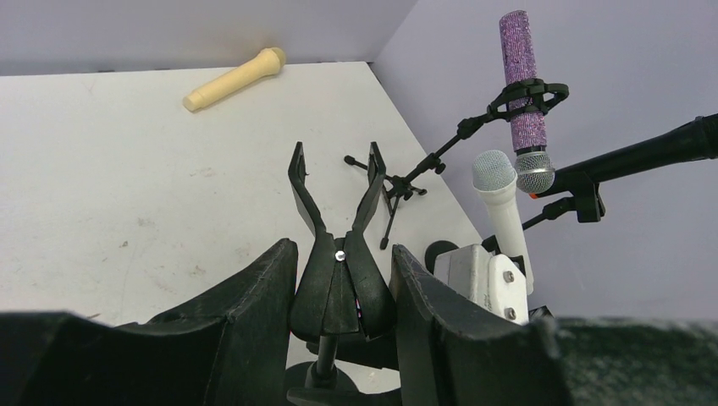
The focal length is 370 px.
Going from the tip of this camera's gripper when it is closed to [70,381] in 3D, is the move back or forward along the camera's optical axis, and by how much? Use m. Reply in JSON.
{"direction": "back", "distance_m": 0.117}

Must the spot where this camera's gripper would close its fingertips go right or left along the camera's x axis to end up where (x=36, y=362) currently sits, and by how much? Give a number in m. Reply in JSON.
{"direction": "left", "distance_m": 0.023}

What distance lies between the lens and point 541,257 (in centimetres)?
81.8

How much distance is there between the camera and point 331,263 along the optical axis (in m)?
0.120

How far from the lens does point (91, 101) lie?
53.1 centimetres

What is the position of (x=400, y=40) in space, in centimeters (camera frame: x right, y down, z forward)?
(10.7, -41.6, 90.6)

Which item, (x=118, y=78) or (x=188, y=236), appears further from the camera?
(x=118, y=78)

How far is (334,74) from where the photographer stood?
0.850 metres

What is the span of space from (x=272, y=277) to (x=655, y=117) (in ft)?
2.475

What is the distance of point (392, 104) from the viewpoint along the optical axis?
2.995 feet

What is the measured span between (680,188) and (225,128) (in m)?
0.782

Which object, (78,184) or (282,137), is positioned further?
(282,137)

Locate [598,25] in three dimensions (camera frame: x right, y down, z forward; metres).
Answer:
(0.419, -0.316, 0.629)

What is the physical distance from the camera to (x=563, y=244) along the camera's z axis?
30.60 inches

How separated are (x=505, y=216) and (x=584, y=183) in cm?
15.7

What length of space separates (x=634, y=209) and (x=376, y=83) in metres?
0.612

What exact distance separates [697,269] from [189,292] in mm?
828

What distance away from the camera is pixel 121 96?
1.832 feet

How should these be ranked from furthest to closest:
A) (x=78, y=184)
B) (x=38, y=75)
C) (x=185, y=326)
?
(x=38, y=75)
(x=78, y=184)
(x=185, y=326)

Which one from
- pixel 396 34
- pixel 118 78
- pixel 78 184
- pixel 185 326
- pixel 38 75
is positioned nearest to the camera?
pixel 185 326

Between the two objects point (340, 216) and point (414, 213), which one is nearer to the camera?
point (340, 216)

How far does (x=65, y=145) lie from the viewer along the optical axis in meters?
0.486

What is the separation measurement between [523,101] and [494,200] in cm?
14.8

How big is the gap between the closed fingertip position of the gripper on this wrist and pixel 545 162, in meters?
0.406

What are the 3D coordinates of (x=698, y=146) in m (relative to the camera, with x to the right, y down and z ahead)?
(0.374, -0.067, 0.397)

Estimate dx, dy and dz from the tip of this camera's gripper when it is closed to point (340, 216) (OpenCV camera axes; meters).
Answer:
(-0.024, 0.000, 0.517)

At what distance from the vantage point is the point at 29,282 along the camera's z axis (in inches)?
15.91
